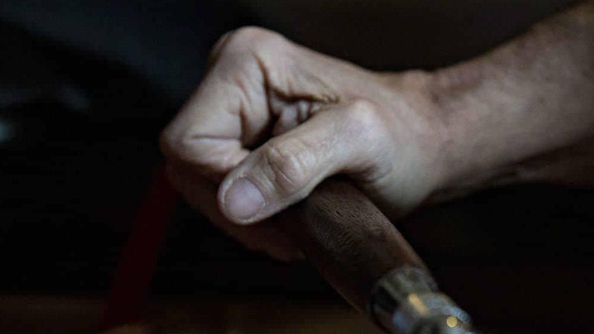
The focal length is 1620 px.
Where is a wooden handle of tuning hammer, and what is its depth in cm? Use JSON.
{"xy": [347, 239], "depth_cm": 60.6}
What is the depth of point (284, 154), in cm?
67.1
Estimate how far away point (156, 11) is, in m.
0.902
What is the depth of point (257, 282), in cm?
86.9
